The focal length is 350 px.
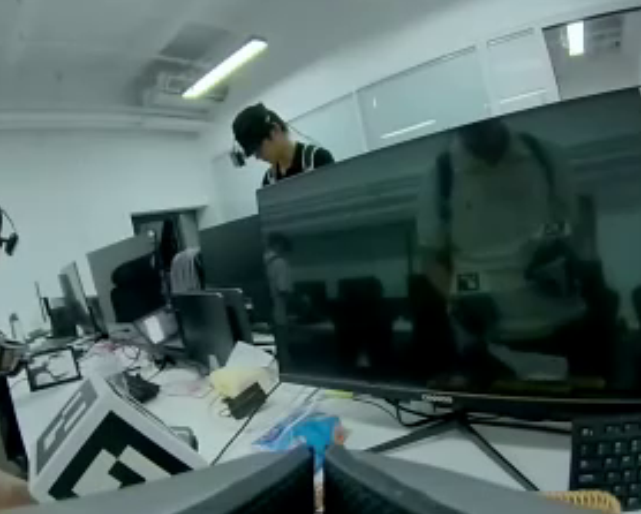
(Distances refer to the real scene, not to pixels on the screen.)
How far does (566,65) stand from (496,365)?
114.49 inches

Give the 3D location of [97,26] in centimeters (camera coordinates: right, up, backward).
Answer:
(-210.3, 220.6, -266.1)

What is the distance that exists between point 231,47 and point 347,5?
55.26 inches

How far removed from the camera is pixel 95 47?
2.89 meters

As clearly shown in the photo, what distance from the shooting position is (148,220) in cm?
409.1

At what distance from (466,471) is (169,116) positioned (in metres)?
4.56

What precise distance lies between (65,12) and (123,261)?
9.700 feet

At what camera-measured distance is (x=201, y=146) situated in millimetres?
4541

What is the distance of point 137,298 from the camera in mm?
1044

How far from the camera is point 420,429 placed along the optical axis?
50.9cm

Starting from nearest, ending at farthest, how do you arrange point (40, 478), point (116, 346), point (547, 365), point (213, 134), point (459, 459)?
point (40, 478)
point (547, 365)
point (459, 459)
point (116, 346)
point (213, 134)

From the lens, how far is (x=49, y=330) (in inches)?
91.73

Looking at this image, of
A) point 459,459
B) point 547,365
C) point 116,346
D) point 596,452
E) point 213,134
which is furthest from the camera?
point 213,134

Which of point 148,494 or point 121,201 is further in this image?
point 121,201

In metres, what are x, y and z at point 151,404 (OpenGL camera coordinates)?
(-0.464, -0.398, -0.848)

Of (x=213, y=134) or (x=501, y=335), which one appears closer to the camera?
(x=501, y=335)

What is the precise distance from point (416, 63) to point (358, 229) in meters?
2.85

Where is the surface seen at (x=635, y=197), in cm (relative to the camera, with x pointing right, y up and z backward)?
(33.7, 6.8, -29.5)

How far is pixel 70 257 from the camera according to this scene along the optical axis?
10.869 ft

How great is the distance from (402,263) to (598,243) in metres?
0.24

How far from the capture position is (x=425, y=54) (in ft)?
8.74

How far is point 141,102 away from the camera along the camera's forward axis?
3822mm

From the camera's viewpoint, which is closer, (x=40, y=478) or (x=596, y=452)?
(x=40, y=478)
